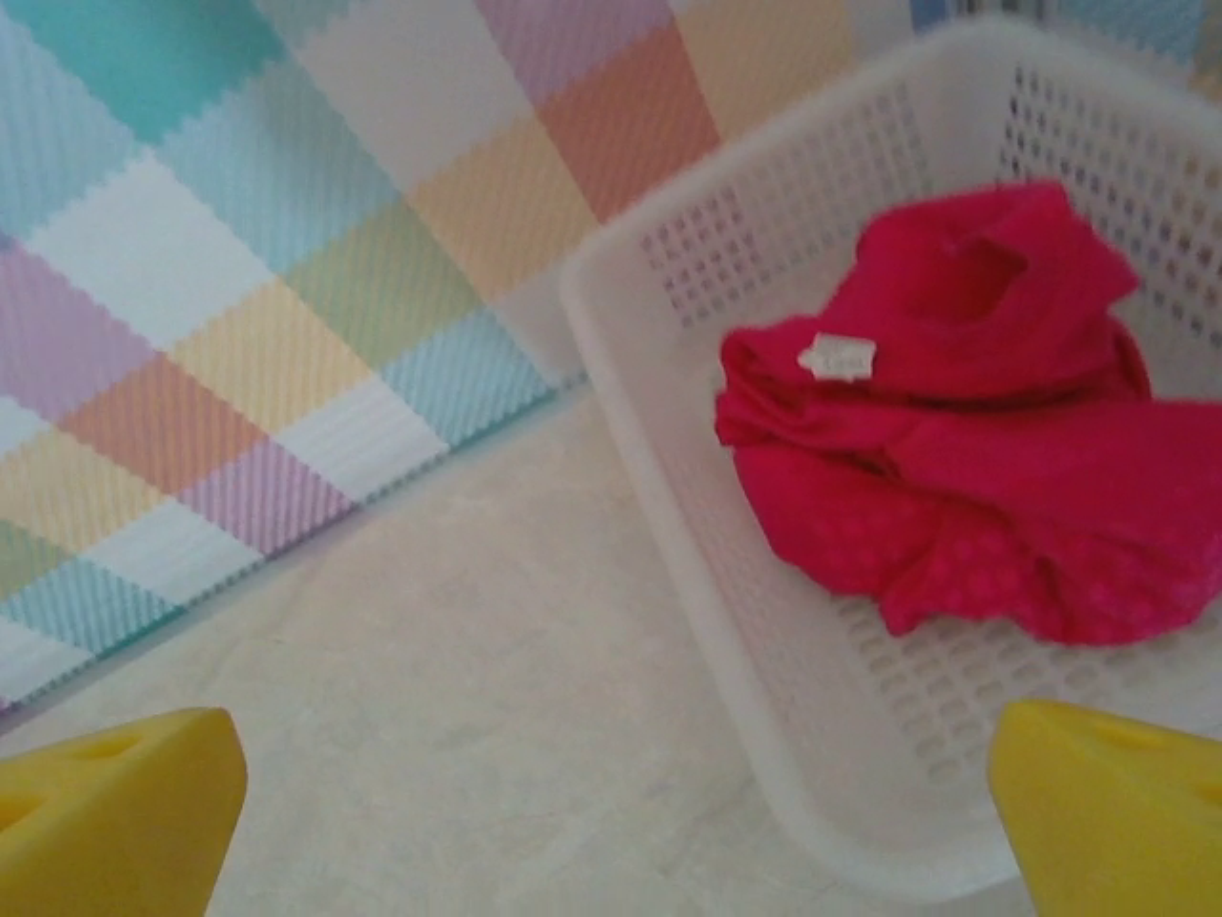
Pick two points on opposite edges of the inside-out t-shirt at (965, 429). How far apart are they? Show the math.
True size ≈ 18.1 cm
Edges: (853, 258), (1106, 645)
Size in the image = sqrt((1106 - 853)^2 + (645 - 258)^2) = 462 px
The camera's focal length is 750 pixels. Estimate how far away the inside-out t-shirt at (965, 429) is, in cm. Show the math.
Depth = focal length * true size / size in the image = 750 * 18.1 / 462 = 29.4 cm
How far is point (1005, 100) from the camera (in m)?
0.38
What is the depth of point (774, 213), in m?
0.43
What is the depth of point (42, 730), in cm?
56.5
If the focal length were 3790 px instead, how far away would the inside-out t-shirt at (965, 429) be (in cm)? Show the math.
Depth = focal length * true size / size in the image = 3790 * 18.1 / 462 = 148.5 cm
